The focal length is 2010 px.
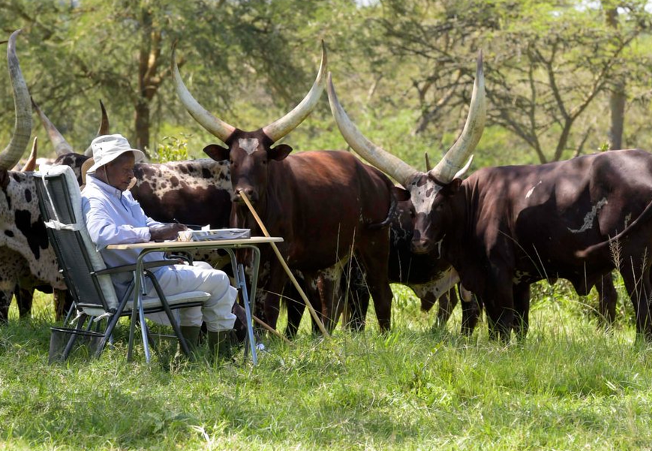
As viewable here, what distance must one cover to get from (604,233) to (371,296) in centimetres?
340

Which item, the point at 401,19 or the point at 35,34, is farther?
the point at 401,19

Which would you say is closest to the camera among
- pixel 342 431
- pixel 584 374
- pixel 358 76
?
pixel 342 431

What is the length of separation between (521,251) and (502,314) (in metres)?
0.51

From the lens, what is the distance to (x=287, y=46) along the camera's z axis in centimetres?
3588

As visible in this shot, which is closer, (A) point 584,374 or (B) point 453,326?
(A) point 584,374

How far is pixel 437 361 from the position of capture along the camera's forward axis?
1153 centimetres

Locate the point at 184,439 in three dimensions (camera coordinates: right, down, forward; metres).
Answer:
(-0.66, 0.99, 9.37)

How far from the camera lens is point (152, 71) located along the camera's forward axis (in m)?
36.0

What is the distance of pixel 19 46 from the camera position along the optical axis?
111ft

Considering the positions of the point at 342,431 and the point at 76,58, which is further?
the point at 76,58

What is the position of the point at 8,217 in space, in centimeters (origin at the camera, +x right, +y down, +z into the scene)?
(-225, -6, 1431)

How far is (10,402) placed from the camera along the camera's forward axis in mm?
10237

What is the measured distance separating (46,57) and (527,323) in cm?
1902

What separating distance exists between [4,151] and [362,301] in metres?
4.92

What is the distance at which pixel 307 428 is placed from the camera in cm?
969

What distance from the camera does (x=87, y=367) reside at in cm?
1169

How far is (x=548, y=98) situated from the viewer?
50.7 m

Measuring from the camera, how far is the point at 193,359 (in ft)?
39.5

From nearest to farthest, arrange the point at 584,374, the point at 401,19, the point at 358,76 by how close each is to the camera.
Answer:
the point at 584,374 → the point at 401,19 → the point at 358,76

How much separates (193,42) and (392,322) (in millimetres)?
14999

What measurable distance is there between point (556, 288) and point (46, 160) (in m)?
5.49

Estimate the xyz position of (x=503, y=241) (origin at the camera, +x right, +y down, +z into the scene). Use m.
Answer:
(1.34, 0.12, 15.10)
